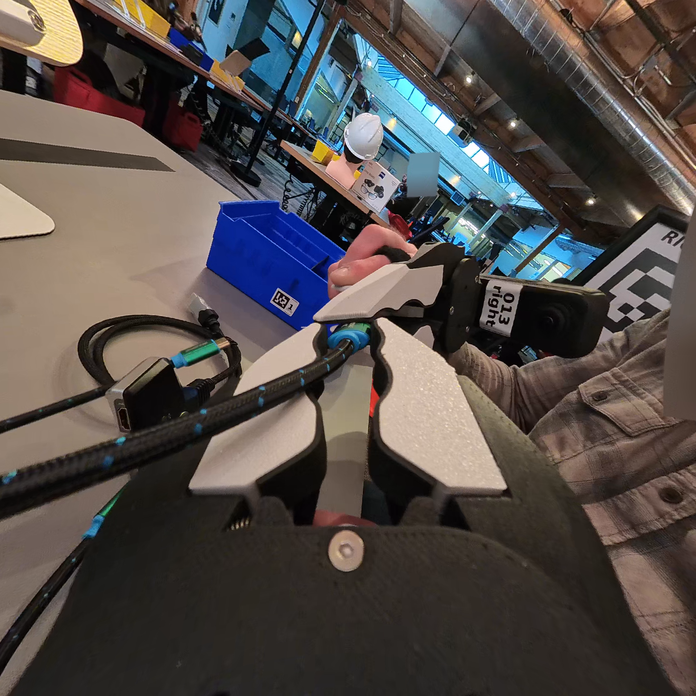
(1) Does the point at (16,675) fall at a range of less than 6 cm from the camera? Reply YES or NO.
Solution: NO
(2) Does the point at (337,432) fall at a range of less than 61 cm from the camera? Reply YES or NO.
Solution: YES
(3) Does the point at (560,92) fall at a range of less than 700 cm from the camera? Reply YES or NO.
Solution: YES
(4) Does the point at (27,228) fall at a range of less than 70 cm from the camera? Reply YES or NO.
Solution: YES
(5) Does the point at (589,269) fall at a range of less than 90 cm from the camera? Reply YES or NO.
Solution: YES
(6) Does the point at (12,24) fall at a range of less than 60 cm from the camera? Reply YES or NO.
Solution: YES
